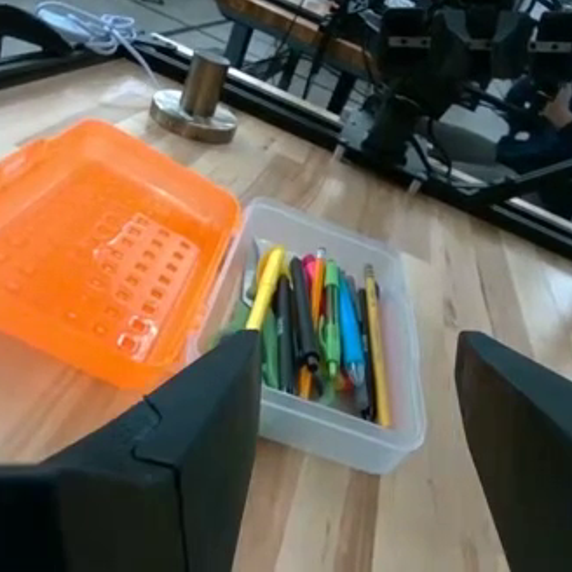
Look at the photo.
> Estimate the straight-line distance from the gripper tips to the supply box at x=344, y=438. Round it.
19 centimetres away.
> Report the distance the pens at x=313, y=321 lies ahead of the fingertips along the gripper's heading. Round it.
23 centimetres forward.
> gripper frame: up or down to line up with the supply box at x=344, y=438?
The gripper should go down.
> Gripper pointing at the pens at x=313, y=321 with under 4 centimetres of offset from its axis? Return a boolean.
false
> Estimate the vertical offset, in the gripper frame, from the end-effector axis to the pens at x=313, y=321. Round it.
It's 10 centimetres down.
